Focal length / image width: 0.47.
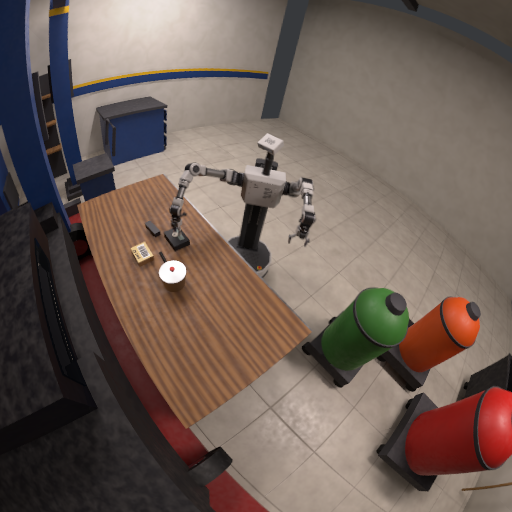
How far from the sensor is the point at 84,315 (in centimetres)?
112.2

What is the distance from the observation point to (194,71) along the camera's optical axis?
4196 millimetres

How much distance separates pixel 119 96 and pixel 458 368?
746.7 cm

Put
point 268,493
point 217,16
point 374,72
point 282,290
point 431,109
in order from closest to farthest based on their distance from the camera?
point 268,493, point 282,290, point 217,16, point 431,109, point 374,72

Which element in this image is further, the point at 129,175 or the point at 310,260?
the point at 129,175

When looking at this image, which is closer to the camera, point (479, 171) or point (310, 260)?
point (310, 260)

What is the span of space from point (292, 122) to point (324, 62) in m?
2.265

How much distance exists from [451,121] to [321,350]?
547.1cm

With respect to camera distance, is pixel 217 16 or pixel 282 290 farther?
pixel 217 16

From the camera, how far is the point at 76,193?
3032mm

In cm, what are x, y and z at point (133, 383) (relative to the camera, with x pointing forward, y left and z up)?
(145.7, 90.5, -94.2)

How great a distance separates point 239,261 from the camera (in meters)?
1.757

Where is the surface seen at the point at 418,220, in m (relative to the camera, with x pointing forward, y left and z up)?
(4.537, -3.643, 0.796)

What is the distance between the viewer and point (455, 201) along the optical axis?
13.736ft

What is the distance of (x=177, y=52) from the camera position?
3617 mm

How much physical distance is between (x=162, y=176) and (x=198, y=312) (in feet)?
5.229

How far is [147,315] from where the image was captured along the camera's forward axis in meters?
1.345

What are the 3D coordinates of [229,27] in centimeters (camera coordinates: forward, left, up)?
(374.7, 60.5, 521.9)

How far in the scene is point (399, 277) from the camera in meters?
3.207

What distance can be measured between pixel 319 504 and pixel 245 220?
2.807 m

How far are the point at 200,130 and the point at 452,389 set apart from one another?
7054mm

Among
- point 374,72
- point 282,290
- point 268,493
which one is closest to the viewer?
point 268,493

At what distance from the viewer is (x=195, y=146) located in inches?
184.17
